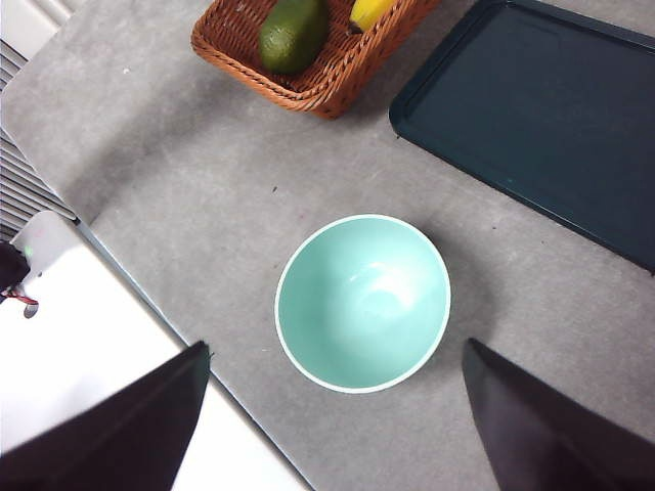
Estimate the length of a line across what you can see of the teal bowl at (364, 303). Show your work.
Actual size: about 11.9 cm
Edges: (298, 369), (428, 239)
Apparent size = sqrt((428 - 298)^2 + (369 - 239)^2) = 184 px
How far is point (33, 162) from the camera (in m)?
0.570
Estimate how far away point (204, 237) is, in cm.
43.6
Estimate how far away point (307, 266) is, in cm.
33.6
